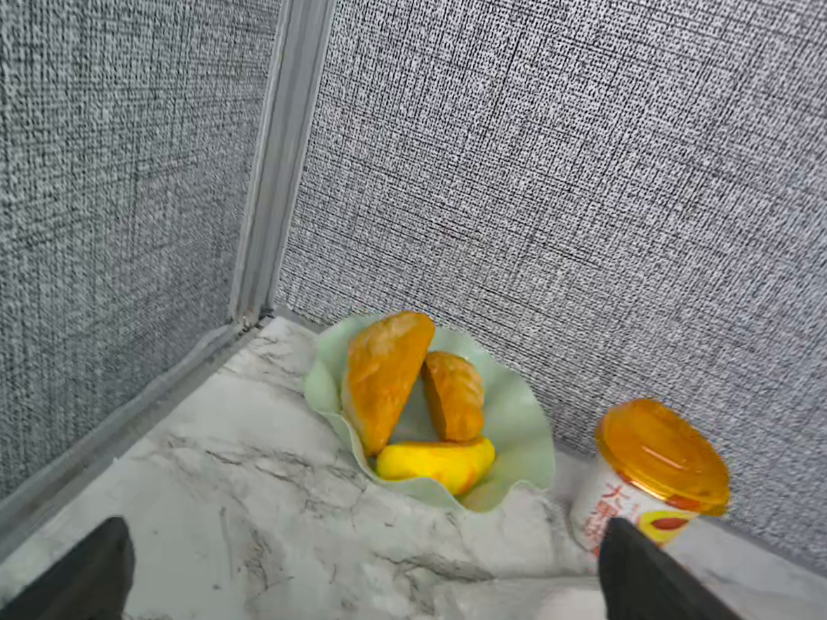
Q: Where does the plate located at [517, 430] sit, left or right, with respect to the gripper? Return JSON.
A: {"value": "right"}
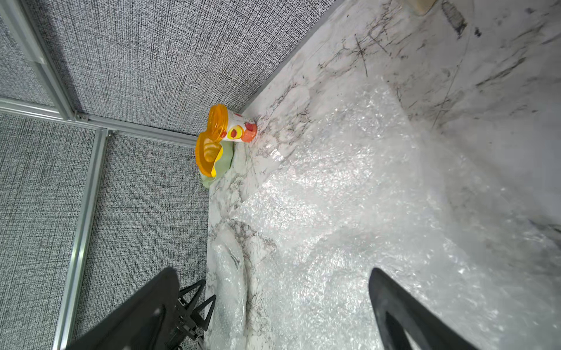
Q: Where does the bubble wrap located at [375, 196] sit, left or right, with respect to the gripper? Return JSON.
A: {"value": "right"}
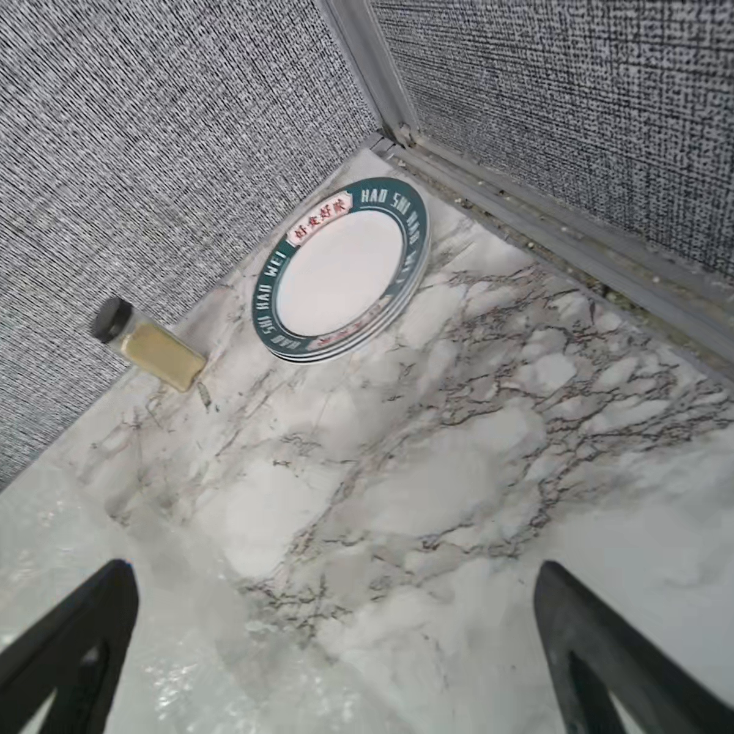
Q: Where does the small jar sit, left or right, with respect to the gripper? Return JSON.
A: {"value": "left"}
